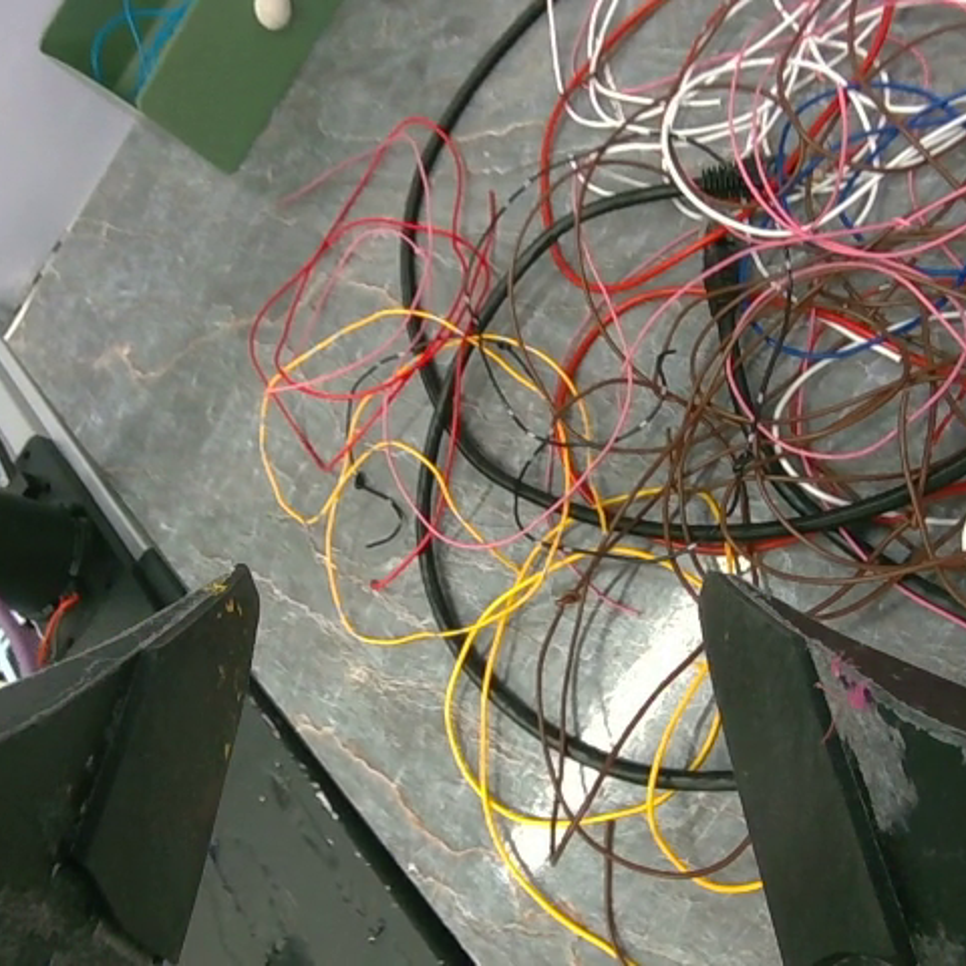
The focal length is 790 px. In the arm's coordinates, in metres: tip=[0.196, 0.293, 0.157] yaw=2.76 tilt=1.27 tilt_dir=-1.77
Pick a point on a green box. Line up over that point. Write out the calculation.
Green box: at (222, 75)
Going straight down, the gripper lands at: (689, 669)
Offset right in the picture ≈ -0.224 m
Offset up in the picture ≈ 0.346 m
Picture right, in the arm's axes = (cos(yaw), sin(yaw)) = (cos(2.76), sin(2.76)) = (-0.928, 0.372)
Picture up, in the arm's axes = (-sin(yaw), cos(yaw)) = (-0.372, -0.928)
Move = offset right * picture right + offset up * picture up = -0.224 * (-0.928, 0.372) + 0.346 * (-0.372, -0.928) = (0.079, -0.404) m
Goal = tip + move = (0.196, 0.293) + (0.079, -0.404) = (0.275, -0.111) m
Distance to move = sqrt(0.079^2 + (-0.404)^2) = 0.412 m
Lined up before moving (within 0.02 m)? 0.412 >= 0.02, so no
